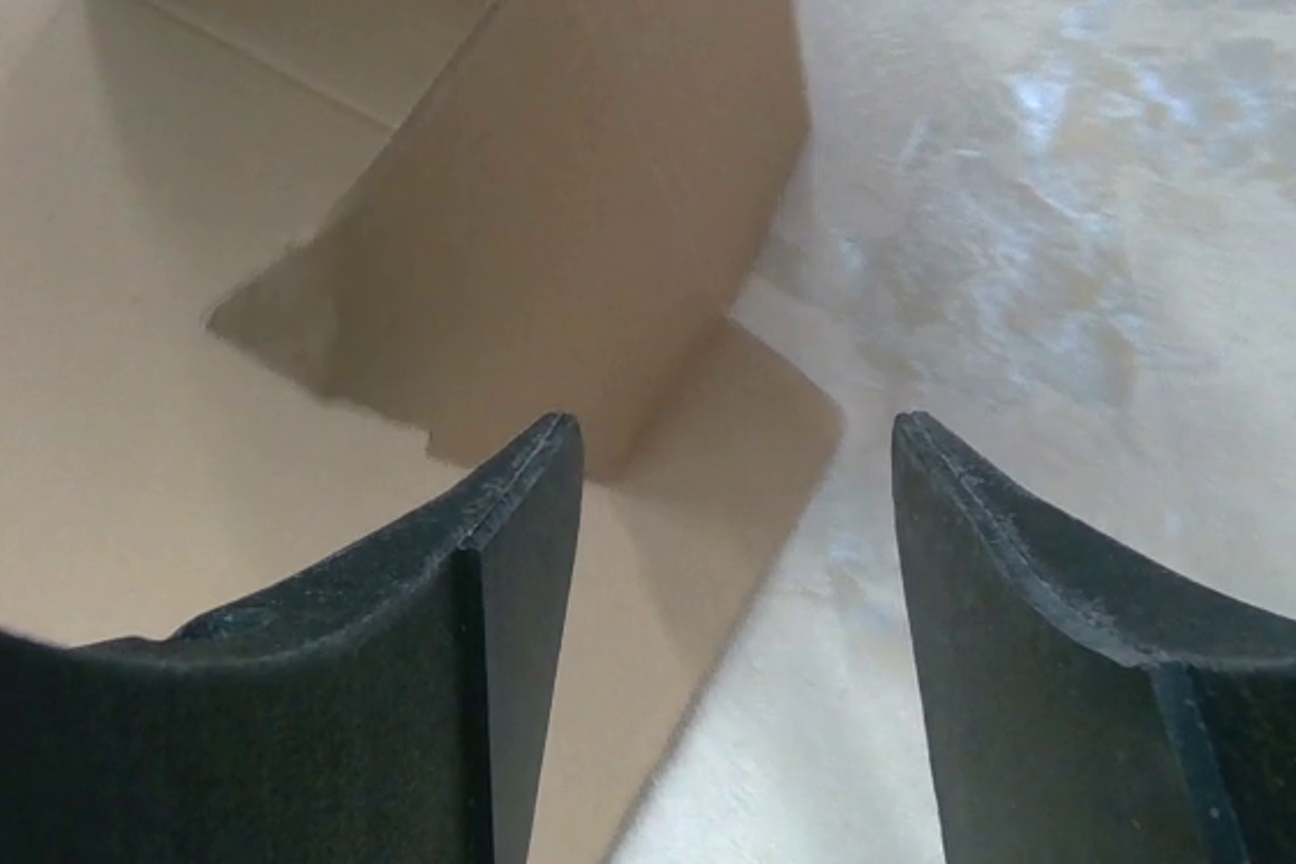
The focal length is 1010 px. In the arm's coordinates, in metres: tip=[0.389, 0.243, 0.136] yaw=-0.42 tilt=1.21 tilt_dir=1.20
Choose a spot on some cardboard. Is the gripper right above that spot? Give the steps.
Cardboard: pixel (68, 144)
Where the gripper would land: (810, 526)
Offset right in the image ≈ -0.245 m
Offset up in the image ≈ 0.130 m
Image right, in the arm's axes = (cos(yaw), sin(yaw)) = (cos(-0.42), sin(-0.42)) = (0.913, -0.408)
Image up, in the arm's axes = (-sin(yaw), cos(yaw)) = (0.408, 0.913)
Move = offset right · image right + offset up · image up = -0.245 · (0.913, -0.408) + 0.130 · (0.408, 0.913) = (-0.171, 0.219) m
Target = tip + move = (0.389, 0.243) + (-0.171, 0.219) = (0.218, 0.462) m
Length of the move = √((-0.171)² + 0.219²) = 0.278 m
Lined up (within 0.02 m)? 0.278 ≥ 0.02, so no
